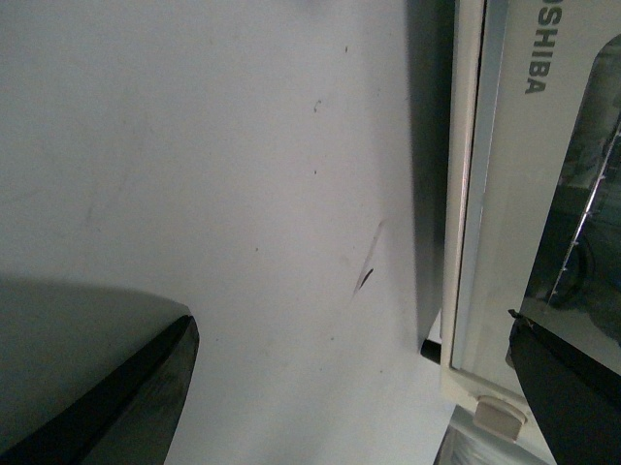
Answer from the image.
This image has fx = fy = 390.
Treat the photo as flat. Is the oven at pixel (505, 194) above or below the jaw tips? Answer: Above.
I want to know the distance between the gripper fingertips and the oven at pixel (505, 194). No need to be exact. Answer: 11 cm.
